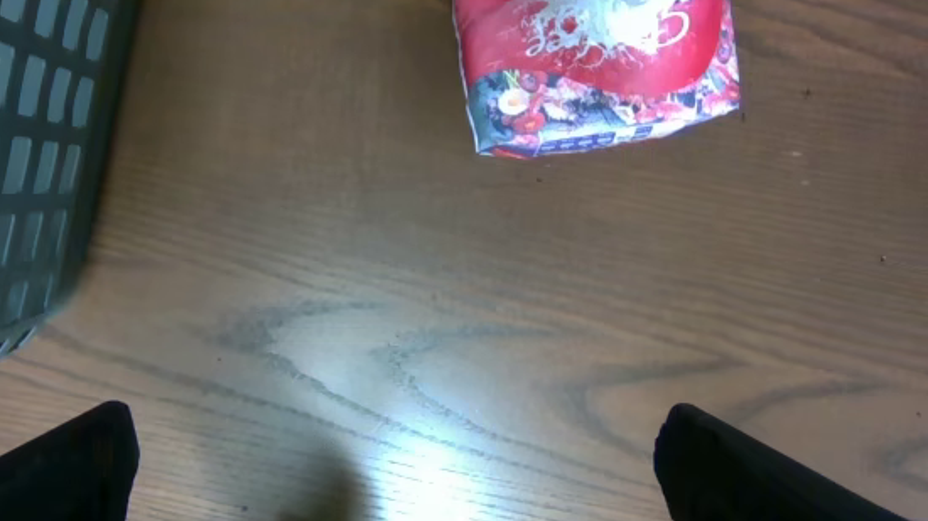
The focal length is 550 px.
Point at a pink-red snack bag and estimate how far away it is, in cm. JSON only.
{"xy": [596, 19], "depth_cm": 26.2}
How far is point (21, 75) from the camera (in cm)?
23.5
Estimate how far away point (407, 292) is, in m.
0.34
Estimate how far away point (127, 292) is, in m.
0.35
